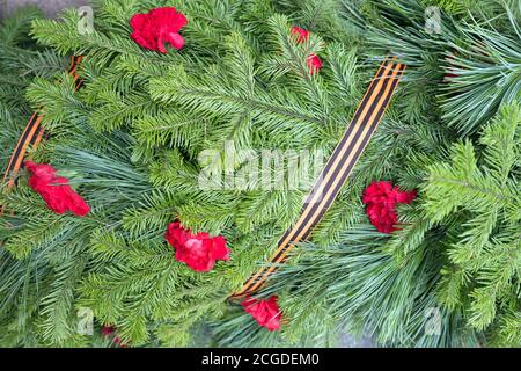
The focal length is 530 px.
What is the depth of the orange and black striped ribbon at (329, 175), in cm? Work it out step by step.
Opposite edges: (400, 62), (252, 293)
Actual size ~ 39.2 cm
Apparent size = sqrt((400 - 252)**2 + (293 - 62)**2) = 274 px
Depth = focal length * actual size / apparent size = 530 * 39.2 / 274 = 75.8 cm
